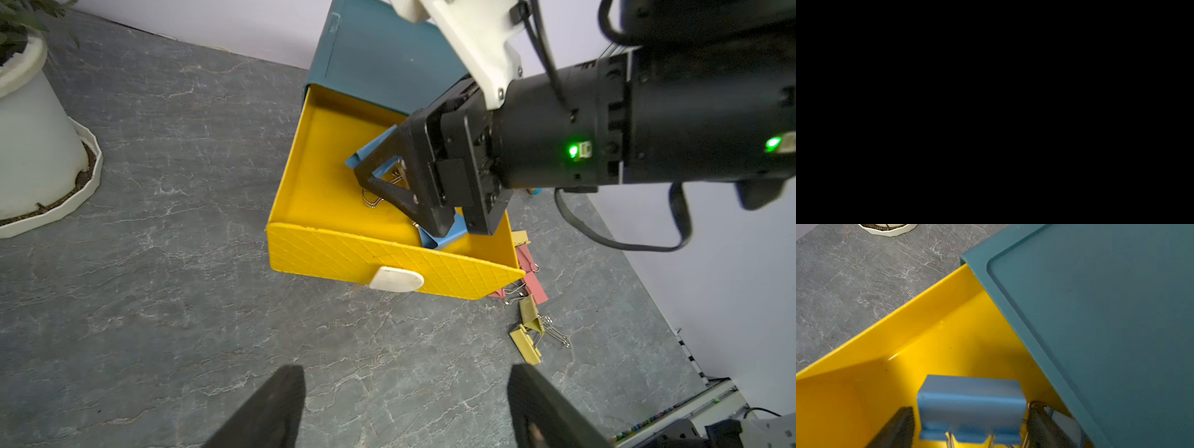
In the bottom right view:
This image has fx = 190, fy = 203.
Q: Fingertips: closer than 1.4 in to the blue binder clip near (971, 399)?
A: yes
